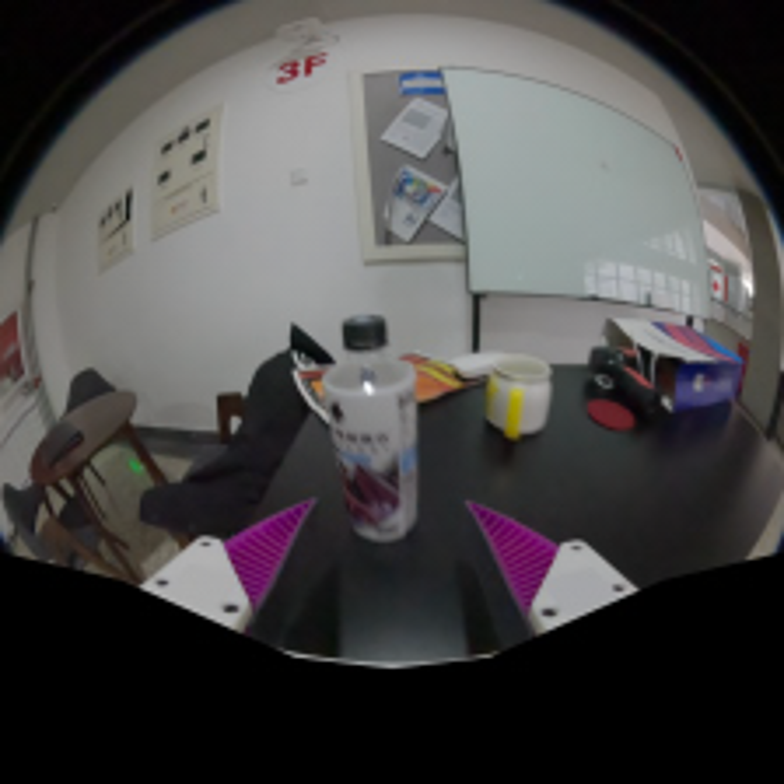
Would you mind estimating how wide the bottle is?
Answer: 58 millimetres
From this vantage point, how far off is the bottle?
Answer: 190 millimetres
What's the camera's distance to the whiteboard?
Answer: 680 millimetres
Can you measure the white cup located at (519,386) to the bottle located at (372,397)?
Answer: 237 millimetres
Give the depth of the black cap relative to the camera.
Answer: 186 millimetres
